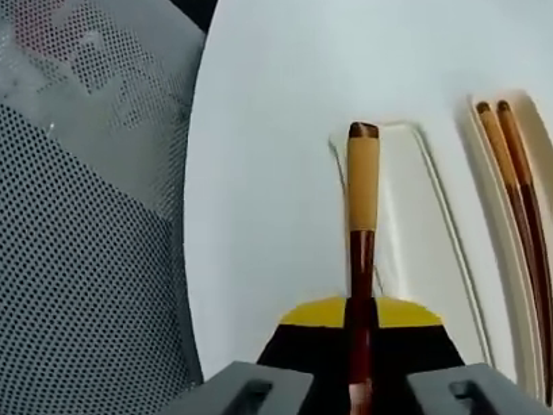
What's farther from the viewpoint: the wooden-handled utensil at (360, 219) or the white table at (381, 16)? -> The white table
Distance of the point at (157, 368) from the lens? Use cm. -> Around 15.8 centimeters
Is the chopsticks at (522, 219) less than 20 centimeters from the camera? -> Yes
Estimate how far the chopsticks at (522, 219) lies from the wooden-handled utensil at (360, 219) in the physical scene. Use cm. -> Around 10.3 centimeters
